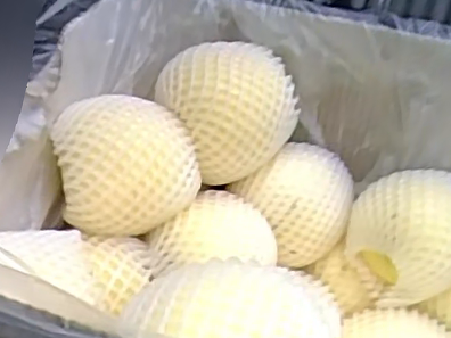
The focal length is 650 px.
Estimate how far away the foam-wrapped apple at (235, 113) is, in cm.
45.6
